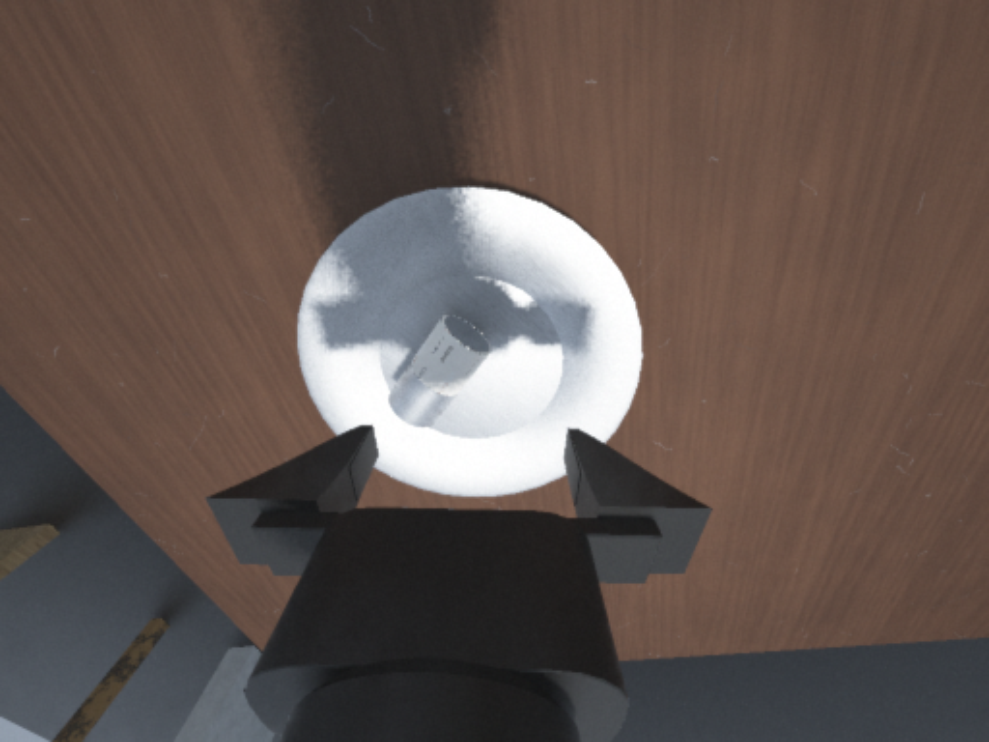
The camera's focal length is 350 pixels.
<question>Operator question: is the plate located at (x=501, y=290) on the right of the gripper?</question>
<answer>Yes.</answer>
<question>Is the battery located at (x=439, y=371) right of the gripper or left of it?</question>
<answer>left</answer>
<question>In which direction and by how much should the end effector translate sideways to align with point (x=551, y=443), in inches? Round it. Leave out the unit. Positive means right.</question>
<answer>2</answer>
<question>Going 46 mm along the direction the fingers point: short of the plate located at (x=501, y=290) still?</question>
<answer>Yes.</answer>
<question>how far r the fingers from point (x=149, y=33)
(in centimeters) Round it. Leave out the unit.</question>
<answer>22</answer>
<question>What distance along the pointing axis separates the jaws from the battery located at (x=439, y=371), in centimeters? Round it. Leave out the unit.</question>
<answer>5</answer>
